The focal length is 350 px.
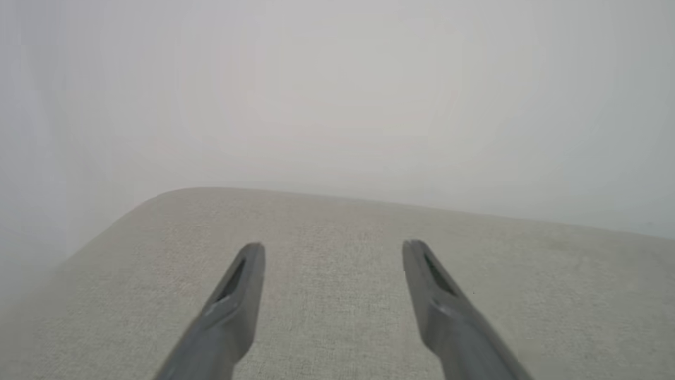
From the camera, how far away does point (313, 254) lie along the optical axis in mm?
371

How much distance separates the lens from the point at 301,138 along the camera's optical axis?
663 millimetres

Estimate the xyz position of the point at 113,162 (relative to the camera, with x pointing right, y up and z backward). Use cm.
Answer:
(-46.1, 5.7, -70.9)

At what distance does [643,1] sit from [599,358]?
1.905 ft

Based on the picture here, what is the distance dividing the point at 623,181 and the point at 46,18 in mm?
1107

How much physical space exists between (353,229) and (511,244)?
0.635 feet

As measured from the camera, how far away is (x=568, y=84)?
1.954 feet

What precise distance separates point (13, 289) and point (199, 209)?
2.442 ft

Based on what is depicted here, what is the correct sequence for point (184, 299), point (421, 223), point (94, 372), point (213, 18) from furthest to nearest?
point (213, 18) → point (421, 223) → point (184, 299) → point (94, 372)

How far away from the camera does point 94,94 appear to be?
0.65 m

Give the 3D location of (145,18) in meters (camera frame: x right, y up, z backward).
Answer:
(-0.330, 0.296, -0.592)

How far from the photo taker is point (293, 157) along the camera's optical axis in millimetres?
678

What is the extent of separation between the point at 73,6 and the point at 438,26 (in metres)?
0.63

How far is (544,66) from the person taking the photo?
23.08 inches

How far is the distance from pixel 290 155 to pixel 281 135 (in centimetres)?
4.2

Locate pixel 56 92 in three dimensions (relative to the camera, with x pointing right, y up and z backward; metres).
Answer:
(-0.540, 0.188, -0.655)

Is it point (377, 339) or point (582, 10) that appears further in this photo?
point (582, 10)

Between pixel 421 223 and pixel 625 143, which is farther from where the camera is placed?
pixel 625 143

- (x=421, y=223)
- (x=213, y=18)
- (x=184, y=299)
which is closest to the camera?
(x=184, y=299)

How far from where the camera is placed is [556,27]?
56.1cm

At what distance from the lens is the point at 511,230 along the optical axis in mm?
459

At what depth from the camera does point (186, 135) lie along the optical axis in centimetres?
67.5

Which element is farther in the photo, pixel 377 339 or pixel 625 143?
pixel 625 143
